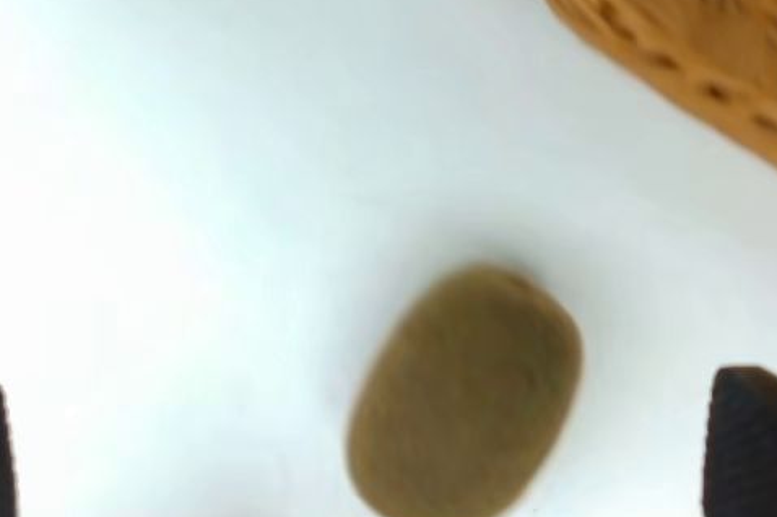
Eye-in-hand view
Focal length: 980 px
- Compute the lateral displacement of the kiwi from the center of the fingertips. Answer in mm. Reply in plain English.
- The arm's lateral step to align the jaws with the kiwi is 36 mm right.
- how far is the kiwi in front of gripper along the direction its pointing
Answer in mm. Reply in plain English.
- Depth-wise, along the approach, the kiwi lies in front of the fingers by 134 mm.
